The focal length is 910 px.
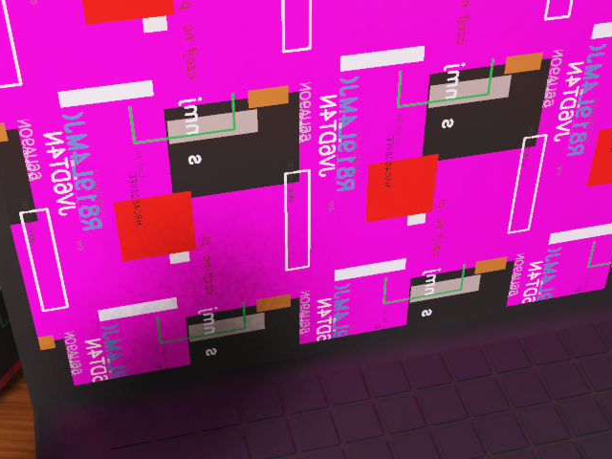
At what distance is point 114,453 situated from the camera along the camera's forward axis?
373 mm

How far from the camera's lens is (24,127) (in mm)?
309

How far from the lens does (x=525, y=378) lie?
407mm

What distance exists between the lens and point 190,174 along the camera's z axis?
0.338 metres

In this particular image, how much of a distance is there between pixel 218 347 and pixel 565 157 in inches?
6.57

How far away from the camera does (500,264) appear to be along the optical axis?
0.409m

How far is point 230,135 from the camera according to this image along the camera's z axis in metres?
0.333

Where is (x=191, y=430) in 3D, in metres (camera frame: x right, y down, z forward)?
(-0.048, 0.084, 0.381)

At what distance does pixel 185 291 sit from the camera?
0.371 metres

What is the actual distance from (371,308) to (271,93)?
0.399ft

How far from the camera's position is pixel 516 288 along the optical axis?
16.58 inches

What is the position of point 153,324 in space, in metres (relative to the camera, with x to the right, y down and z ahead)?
(-0.063, 0.039, 0.377)

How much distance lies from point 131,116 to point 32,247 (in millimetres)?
66

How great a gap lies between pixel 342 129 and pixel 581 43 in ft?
0.317

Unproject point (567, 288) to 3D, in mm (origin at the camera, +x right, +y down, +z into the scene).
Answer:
(122, 27, 430)

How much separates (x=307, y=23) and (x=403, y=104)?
0.053 metres

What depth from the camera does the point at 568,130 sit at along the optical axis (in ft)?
1.225
